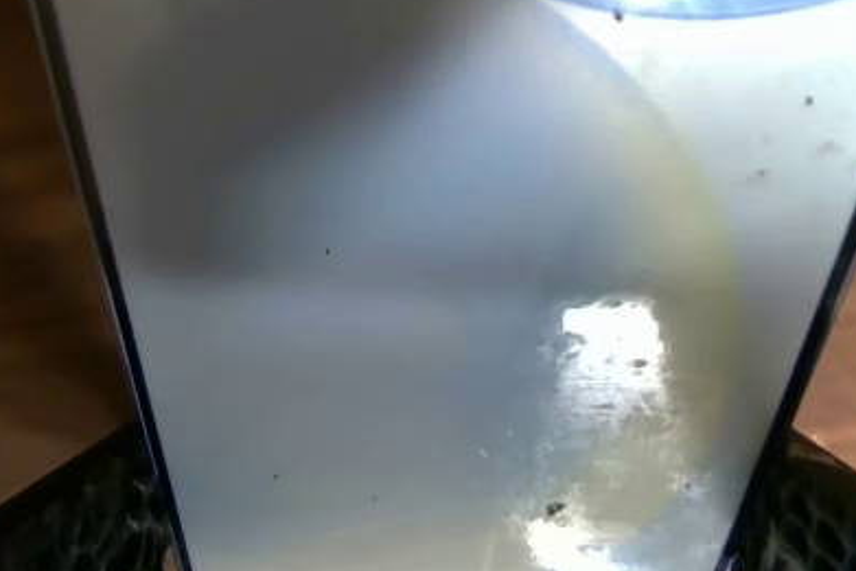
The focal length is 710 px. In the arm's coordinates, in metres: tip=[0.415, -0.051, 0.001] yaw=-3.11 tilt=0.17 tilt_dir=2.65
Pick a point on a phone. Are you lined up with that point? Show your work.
Phone: at (493, 60)
Spot straight below the gripper: (460, 456)
Gap right in the picture: about 0.001 m
Gap up in the picture: about 0.059 m
Picture right, in the arm's axes = (cos(yaw), sin(yaw)) = (cos(-3.11), sin(-3.11)) = (-1.000, -0.032)
Picture up, in the arm's axes = (-sin(yaw), cos(yaw)) = (0.032, -1.000)
Move = gap right * picture right + gap up * picture up = 0.001 * (-1.000, -0.032) + 0.059 * (0.032, -1.000) = (0.001, -0.059) m
Goal = tip + move = (0.415, -0.051) + (0.001, -0.059) = (0.416, -0.110) m
Distance to move = sqrt(0.001^2 + (-0.059)^2) = 0.059 m
Lined up (within 0.02 m)? 0.059 >= 0.02, so no
